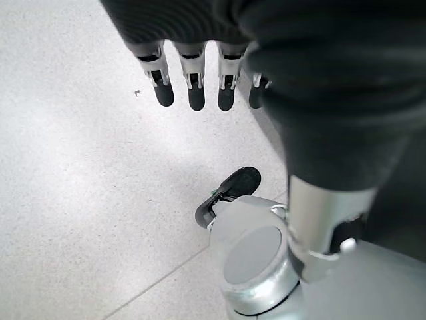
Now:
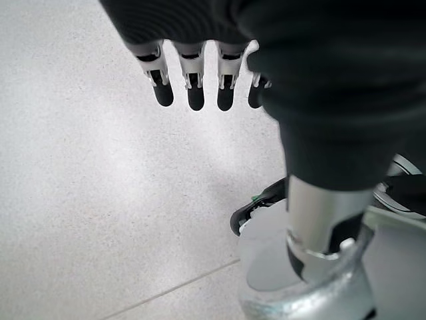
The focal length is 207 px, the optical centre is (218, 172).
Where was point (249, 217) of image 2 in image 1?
[212, 211]
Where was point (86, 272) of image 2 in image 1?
[56, 293]
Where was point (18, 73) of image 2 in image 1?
out of view
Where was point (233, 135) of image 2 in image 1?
[187, 138]
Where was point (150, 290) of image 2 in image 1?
[128, 294]
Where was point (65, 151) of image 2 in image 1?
[6, 173]
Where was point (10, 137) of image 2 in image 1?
out of view
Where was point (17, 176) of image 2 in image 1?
out of view
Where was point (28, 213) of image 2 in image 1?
out of view
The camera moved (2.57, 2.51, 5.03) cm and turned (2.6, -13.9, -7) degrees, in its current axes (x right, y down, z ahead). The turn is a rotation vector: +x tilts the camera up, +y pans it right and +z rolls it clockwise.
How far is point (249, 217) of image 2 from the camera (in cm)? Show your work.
Same point in image 1: (212, 211)
Lens distortion: small
With the camera's turn undone = (212, 211) rotated by (-2.6, 13.9, 7) degrees = (257, 224)
Disparity in x = 257 − 249 = 8 px, too small to triangulate
Estimated depth ≈ 39.0 cm
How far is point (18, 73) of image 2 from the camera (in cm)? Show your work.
Same point in image 1: out of view, so can't triangulate
Estimated depth ≈ 55.7 cm
